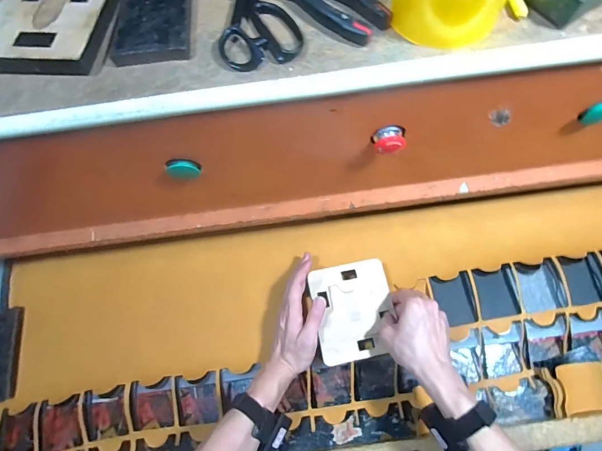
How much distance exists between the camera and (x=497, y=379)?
0.566 meters

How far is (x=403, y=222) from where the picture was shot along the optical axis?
2.118ft

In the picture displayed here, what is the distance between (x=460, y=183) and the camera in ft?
1.810

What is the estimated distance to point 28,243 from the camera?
24.83 inches

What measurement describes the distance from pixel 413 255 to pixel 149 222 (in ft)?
1.482

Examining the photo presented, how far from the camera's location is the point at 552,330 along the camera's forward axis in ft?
1.851

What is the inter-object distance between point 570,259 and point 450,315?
228 mm

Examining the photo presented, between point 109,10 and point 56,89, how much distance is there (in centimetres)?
10.3

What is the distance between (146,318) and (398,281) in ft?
1.514

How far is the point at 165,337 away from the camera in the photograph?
2.201 feet

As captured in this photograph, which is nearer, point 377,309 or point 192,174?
point 192,174

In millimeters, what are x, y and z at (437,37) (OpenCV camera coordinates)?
(137, -188, 334)

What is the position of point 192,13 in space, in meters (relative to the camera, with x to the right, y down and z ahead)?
(-0.121, -0.239, 0.392)

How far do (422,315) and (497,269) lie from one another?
0.202m

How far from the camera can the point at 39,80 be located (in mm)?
372

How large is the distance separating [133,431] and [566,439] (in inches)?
26.02

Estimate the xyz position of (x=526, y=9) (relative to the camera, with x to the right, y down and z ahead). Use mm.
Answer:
(226, -216, 325)

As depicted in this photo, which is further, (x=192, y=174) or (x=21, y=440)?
(x=21, y=440)

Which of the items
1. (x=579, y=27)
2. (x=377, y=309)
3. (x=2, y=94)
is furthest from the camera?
(x=377, y=309)

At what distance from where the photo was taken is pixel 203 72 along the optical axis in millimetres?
359

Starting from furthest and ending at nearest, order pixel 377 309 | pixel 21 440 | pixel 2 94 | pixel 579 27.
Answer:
pixel 21 440, pixel 377 309, pixel 2 94, pixel 579 27

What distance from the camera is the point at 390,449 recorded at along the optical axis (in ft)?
1.746

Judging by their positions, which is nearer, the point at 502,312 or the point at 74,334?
the point at 502,312
